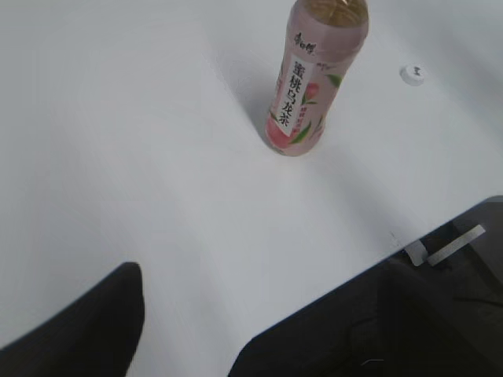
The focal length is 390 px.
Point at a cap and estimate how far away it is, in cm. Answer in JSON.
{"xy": [411, 73], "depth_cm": 48.4}
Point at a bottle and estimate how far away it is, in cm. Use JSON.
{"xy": [310, 86], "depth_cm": 32.6}
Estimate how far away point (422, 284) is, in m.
0.100
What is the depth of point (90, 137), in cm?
40.8
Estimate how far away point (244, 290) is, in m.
0.342
